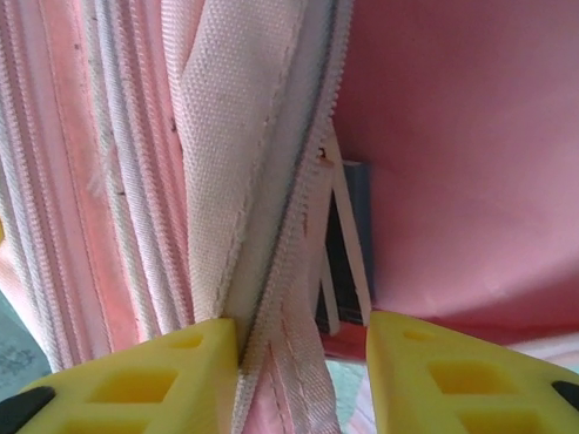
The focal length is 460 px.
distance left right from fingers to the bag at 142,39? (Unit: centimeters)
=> Roughly 3.5 centimetres to the left for the bag at 142,39.
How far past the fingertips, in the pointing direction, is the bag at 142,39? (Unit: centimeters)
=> 3.4 centimetres more.
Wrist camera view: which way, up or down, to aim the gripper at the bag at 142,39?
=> It's up.
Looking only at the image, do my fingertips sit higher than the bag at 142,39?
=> No.
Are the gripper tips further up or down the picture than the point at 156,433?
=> In the picture, the gripper tips appear further up.
